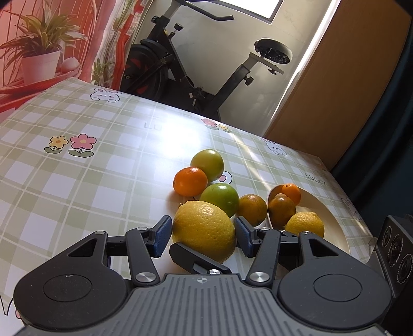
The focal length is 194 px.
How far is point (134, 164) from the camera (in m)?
0.250
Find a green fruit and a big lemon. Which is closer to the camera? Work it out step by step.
Green fruit: at (219, 199), depth ~ 21.0 cm
Big lemon: at (204, 230), depth ~ 13.2 cm
Compare the depths: 13.2 < 21.0
Closer: big lemon
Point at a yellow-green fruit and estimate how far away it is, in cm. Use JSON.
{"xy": [207, 161], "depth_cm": 25.4}
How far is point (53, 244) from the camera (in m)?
0.130
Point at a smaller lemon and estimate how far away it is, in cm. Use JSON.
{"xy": [304, 223], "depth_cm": 20.6}
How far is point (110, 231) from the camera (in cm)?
16.9
